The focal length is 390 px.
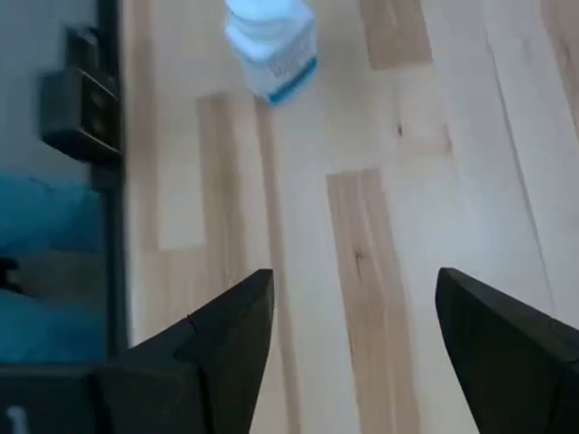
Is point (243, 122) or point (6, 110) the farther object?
point (6, 110)

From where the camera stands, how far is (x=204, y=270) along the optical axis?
266mm

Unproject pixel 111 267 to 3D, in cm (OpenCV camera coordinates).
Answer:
(-12.1, 3.4, 27.4)

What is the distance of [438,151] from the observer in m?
0.26

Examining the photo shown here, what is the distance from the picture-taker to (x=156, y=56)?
308 millimetres

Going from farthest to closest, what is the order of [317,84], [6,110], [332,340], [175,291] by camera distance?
[6,110] → [317,84] → [175,291] → [332,340]

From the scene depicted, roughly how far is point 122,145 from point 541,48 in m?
0.31

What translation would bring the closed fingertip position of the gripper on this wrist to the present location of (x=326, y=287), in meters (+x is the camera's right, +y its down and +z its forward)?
(0.005, 0.026, 0.145)

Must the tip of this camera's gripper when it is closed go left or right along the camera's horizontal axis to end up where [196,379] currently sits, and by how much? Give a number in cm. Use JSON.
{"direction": "left", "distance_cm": 3.3}

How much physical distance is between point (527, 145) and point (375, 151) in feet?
0.34

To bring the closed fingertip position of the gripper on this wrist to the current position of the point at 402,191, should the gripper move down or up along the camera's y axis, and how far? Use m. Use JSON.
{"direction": "up", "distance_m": 0.037}

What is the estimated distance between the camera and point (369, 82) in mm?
281

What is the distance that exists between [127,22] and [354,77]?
0.610 feet

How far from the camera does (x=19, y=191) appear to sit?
0.67 m

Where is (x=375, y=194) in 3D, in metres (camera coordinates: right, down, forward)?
(0.059, -0.015, 0.262)

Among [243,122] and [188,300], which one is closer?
[188,300]

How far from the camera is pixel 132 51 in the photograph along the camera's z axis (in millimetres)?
312

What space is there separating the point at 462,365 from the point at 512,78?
25.6 cm

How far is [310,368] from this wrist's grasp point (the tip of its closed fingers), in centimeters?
15.5

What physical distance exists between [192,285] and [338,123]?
0.15 meters

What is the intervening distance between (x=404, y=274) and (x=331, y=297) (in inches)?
1.97

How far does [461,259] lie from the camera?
245 millimetres

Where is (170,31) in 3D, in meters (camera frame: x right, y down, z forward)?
(-0.092, -0.144, 0.311)

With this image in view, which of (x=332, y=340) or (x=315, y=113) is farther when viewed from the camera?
(x=315, y=113)

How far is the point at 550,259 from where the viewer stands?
23.8 centimetres

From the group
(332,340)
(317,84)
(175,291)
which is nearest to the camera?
(332,340)

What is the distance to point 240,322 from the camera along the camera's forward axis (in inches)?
2.95
